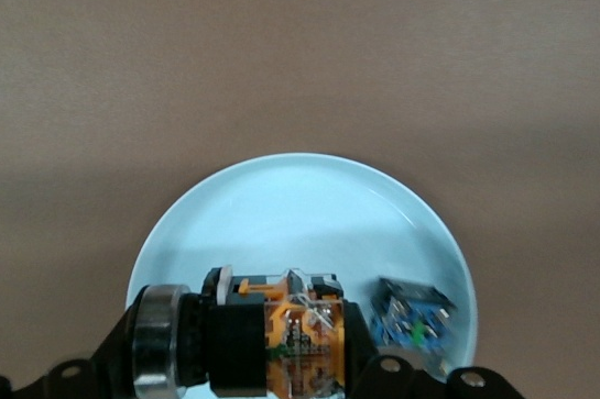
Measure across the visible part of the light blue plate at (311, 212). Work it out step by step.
Actual size ≈ 15.8 cm
Opposite edges: (162, 217), (470, 277)
Size in the image = √((470 - 162)² + (277 - 217)²) = 314 px
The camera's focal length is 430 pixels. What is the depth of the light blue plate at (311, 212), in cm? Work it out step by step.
Depth = focal length × actual size / size in the image = 430 × 15.8 / 314 = 21.6 cm
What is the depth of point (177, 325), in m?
0.13
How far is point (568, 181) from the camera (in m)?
0.22
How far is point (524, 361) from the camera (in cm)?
23.3
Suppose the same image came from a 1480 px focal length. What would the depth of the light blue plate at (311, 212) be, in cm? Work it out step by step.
Depth = focal length × actual size / size in the image = 1480 × 15.8 / 314 = 74.5 cm
